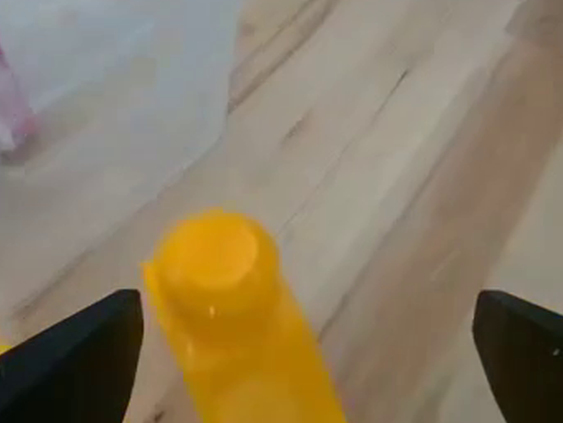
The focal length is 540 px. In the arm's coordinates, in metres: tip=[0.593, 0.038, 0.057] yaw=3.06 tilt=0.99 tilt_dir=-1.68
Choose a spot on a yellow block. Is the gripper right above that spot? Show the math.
Yellow block: pixel (238, 332)
Going straight down, the gripper lands at: (307, 351)
Gap right in the image ≈ -0.015 m
Gap up in the image ≈ 0.001 m
Image right, in the arm's axes = (cos(yaw), sin(yaw)) = (cos(3.06), sin(3.06)) = (-0.997, 0.082)
Image up, in the arm's axes = (-sin(yaw), cos(yaw)) = (-0.082, -0.997)
Move = gap right × image right + gap up × image up = -0.015 × (-0.997, 0.082) + 0.001 × (-0.082, -0.997) = (0.015, -0.002) m
Goal = tip + move = (0.593, 0.038) + (0.015, -0.002) = (0.608, 0.036) m
Length of the move = √(0.015² + (-0.002)²) = 0.015 m
Lined up (within 0.02 m)? 0.015 < 0.02, so yes
